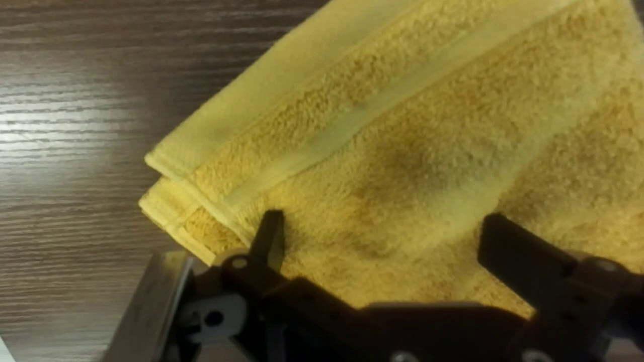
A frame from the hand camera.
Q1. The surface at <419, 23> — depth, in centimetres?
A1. Around 12.6cm

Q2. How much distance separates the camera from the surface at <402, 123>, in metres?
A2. Around 0.140m

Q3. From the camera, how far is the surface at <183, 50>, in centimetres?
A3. Around 13.6cm

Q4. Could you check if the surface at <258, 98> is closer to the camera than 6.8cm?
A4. No

